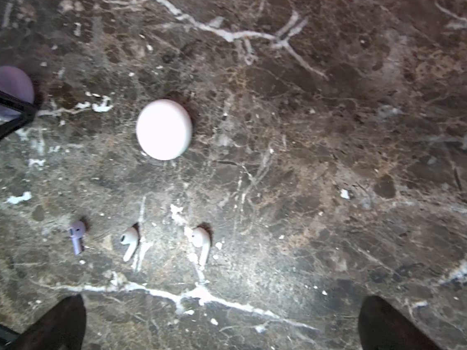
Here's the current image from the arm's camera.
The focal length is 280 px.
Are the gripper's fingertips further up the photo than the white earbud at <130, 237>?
no
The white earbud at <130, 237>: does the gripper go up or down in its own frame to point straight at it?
down
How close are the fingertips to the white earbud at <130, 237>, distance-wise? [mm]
approx. 196mm
